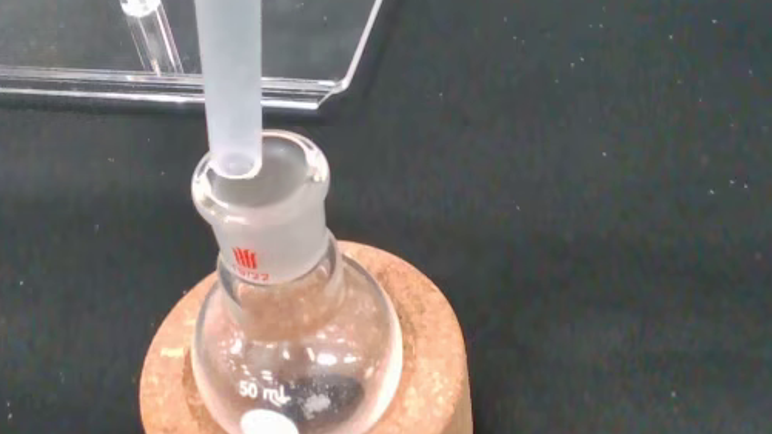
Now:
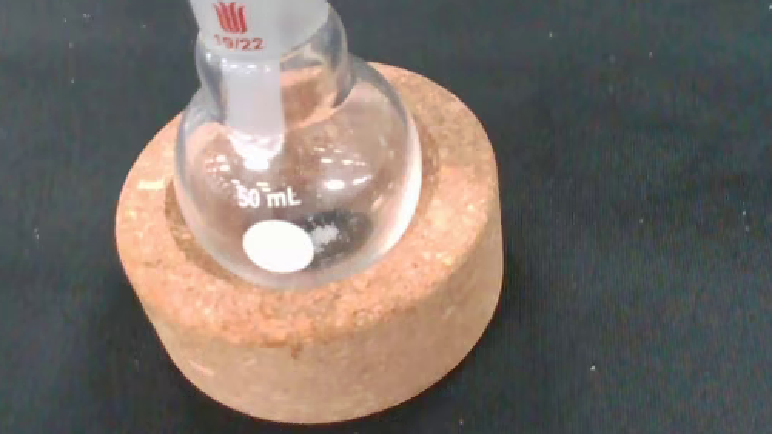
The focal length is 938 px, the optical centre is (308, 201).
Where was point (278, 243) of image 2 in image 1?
[274, 429]
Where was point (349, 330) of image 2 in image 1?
out of view
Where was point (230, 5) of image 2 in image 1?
[245, 251]
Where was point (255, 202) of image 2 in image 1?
[253, 393]
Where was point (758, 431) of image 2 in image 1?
out of view
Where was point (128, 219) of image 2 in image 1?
[151, 384]
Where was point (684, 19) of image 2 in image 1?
[635, 200]
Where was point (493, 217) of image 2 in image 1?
[460, 407]
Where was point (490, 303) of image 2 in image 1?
out of view
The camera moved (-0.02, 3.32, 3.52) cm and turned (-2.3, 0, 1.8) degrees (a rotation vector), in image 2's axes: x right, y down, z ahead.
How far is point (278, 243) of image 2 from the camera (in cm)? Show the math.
Match in image 1: (274, 429)
Lens distortion: small
Corrected for the turn = (274, 429) rotated by (2.3, 0, -1.8) degrees = (281, 390)
Parallax in y = 390 − 243 = 147 px
Pixels from centre = 390 − 201 = 189 px
Depth = (focal length × move down − pixels from centre × move ahead) / parallax = (938 × 3.32 − 189 × 3.52) / 147 = (3114.16 − 665.28) / 147 = 2448.88 / 147 = 16.7 cm
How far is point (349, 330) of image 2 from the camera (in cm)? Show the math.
Match in image 1: out of view, so can't triangulate
Depth ≈ 16.3 cm
